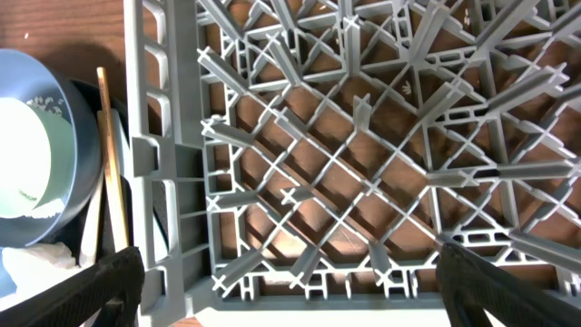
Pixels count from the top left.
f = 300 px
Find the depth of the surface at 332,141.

27.8 cm

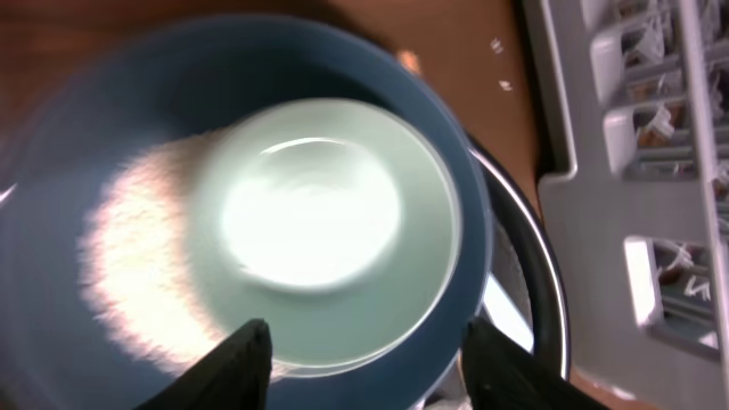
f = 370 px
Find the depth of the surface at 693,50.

15.4 cm

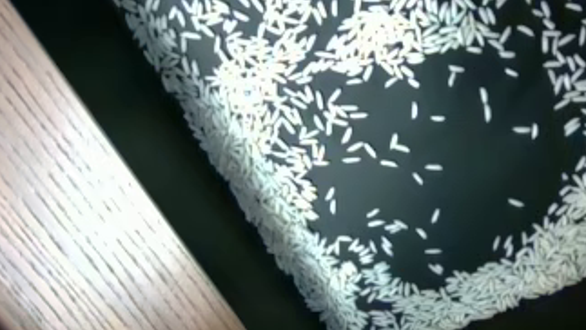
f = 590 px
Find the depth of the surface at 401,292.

24.7 cm

